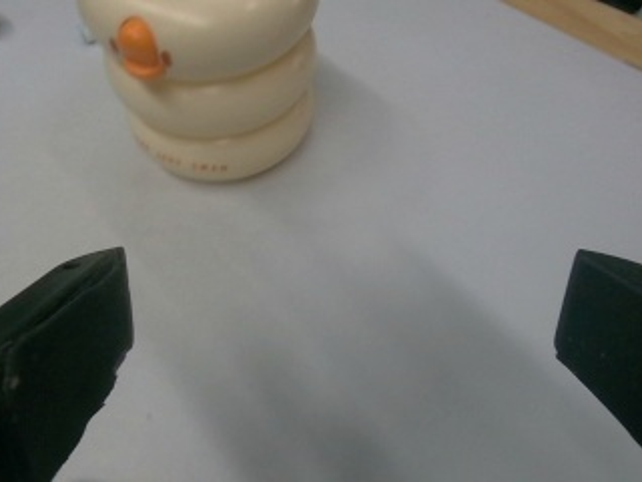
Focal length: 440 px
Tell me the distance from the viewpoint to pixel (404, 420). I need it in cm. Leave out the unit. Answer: 18
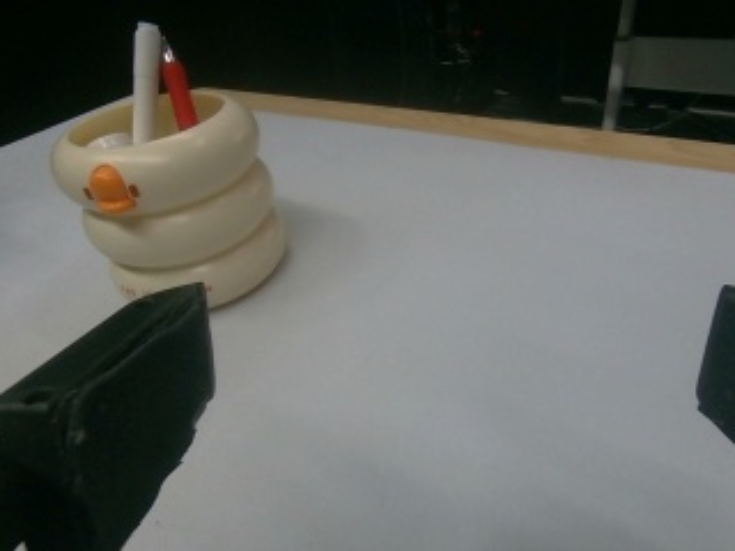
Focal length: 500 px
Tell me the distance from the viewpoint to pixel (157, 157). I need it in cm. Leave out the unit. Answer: 23
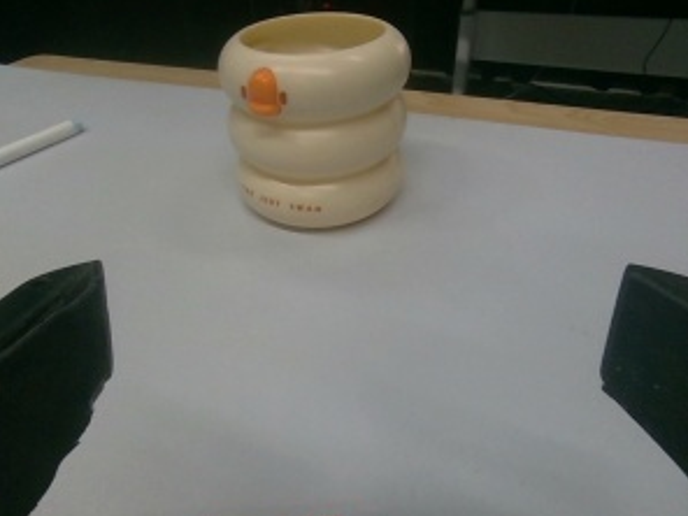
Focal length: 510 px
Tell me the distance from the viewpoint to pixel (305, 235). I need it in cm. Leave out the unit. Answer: 29
